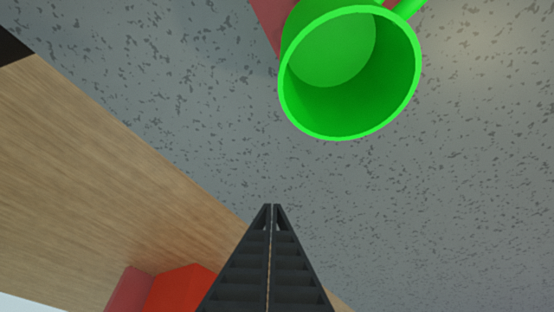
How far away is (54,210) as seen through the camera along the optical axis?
1.59 metres

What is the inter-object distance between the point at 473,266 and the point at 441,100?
1.330 ft

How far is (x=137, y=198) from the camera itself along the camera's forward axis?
147.7cm

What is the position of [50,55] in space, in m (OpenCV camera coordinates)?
(-0.209, -0.092, 0.218)

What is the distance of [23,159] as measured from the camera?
1.28m

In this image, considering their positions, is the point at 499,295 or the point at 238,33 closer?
the point at 238,33

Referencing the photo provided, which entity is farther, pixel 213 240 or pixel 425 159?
pixel 213 240

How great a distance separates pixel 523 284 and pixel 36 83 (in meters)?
1.70

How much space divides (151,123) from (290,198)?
0.20 metres

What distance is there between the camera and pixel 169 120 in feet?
0.85

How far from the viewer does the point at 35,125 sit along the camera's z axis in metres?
1.13

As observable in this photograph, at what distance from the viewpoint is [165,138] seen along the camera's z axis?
0.906 feet

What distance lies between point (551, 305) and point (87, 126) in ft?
5.67

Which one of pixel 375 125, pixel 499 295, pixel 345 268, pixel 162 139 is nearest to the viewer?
pixel 375 125

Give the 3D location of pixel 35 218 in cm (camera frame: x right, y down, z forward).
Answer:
(-170.9, 44.5, 167.4)

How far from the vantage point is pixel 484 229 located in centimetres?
37.0

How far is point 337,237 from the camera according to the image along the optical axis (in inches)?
15.89
